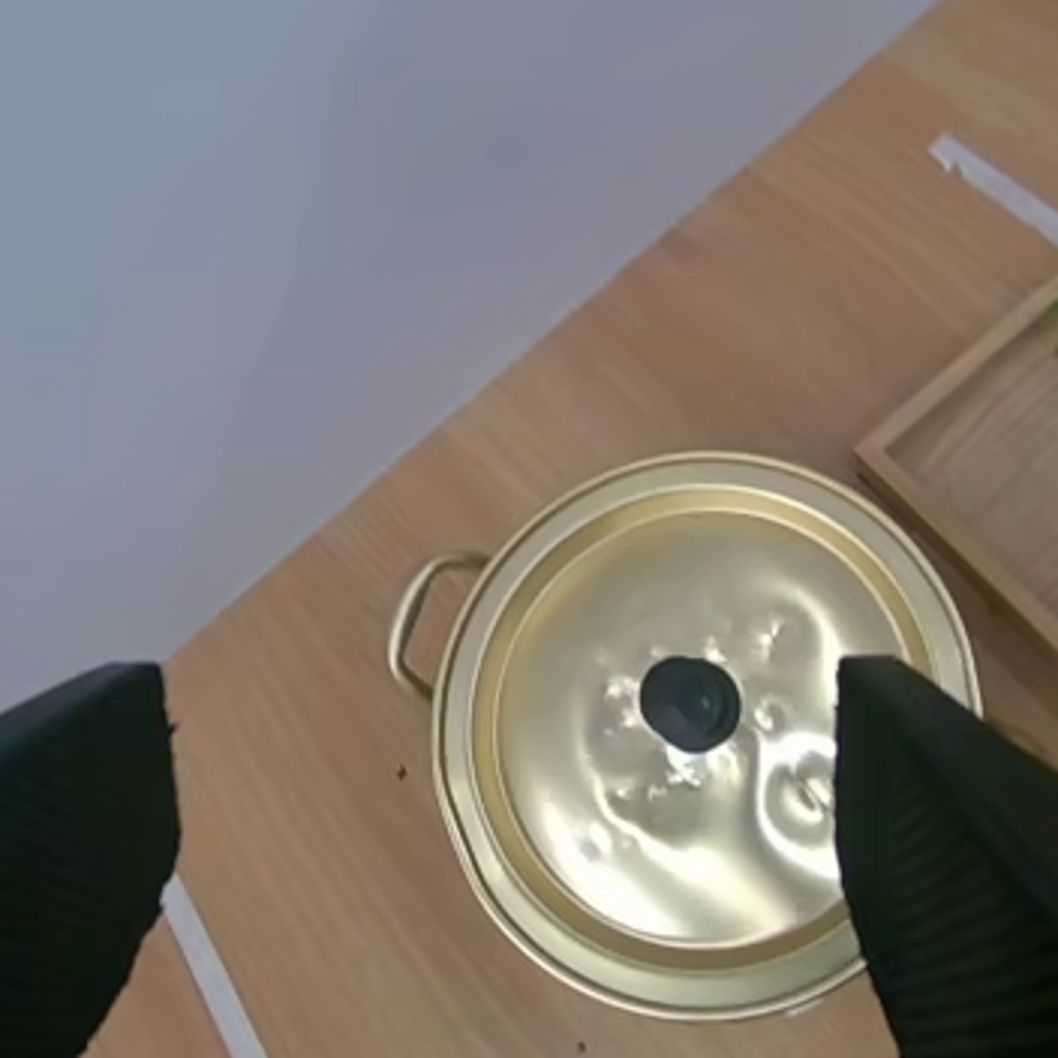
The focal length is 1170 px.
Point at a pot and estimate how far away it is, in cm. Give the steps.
Location: (680, 734)
Opposite edges: (585, 484), (831, 986)
Span in the image = √((831 − 585)² + (986 − 484)²) = 559 px
Actual span ≈ 16.9 cm
Depth = focal length × actual span / span in the image = 1170 × 16.9 / 559 = 35.4 cm
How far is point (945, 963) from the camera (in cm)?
8.6
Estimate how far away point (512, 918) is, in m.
0.348
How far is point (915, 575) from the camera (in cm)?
36.1
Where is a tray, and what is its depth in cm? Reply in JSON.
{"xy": [1056, 491], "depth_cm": 42.4}
